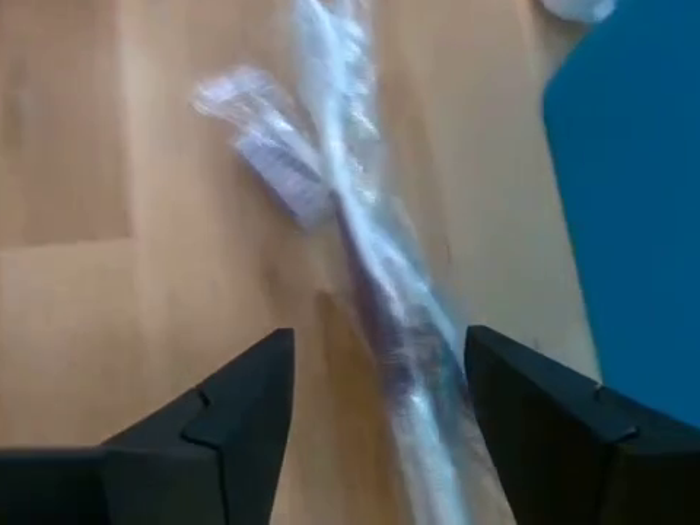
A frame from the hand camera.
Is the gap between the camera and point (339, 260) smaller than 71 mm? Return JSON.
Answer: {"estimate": false}
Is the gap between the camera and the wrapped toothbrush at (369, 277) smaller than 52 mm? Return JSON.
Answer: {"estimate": false}
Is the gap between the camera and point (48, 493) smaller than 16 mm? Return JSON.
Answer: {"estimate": false}
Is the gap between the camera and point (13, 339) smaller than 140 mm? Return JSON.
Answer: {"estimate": true}
